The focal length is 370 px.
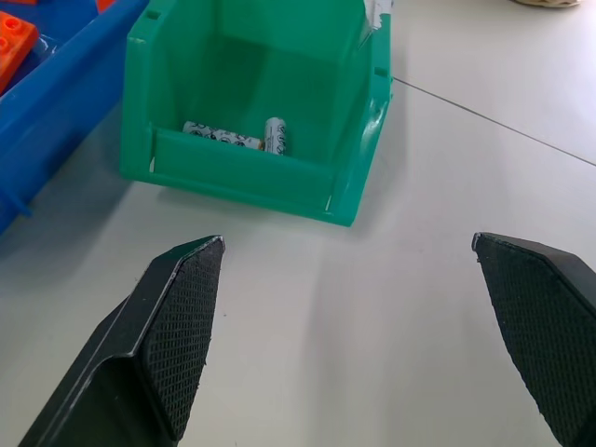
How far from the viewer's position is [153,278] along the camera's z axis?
2.77 inches

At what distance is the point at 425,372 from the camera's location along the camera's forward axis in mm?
183

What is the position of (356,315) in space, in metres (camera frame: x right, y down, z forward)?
(0.033, 0.049, 0.195)

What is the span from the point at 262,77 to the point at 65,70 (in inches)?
5.24

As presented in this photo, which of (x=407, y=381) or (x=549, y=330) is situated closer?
(x=549, y=330)

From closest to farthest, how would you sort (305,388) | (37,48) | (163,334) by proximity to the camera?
(163,334) → (305,388) → (37,48)

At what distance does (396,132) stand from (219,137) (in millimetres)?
137

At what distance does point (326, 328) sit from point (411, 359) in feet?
0.150

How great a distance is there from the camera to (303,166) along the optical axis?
18.5 centimetres

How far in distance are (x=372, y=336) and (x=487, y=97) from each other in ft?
0.829

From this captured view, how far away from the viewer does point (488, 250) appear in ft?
0.310

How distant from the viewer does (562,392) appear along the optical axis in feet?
0.219

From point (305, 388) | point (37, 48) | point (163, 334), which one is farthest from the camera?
point (37, 48)

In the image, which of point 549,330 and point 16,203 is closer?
point 549,330

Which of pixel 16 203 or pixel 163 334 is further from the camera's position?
pixel 16 203

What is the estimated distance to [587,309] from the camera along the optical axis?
6.1 cm

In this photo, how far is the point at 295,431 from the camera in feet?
0.529

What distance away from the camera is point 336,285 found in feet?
0.660

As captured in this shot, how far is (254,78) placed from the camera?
0.870 feet

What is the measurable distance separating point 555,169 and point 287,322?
25.5 cm

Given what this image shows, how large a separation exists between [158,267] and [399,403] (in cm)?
14.9

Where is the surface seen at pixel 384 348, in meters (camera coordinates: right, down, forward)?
(0.047, 0.064, 0.188)

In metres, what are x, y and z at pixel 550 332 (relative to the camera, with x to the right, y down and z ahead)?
(0.049, 0.021, 0.070)
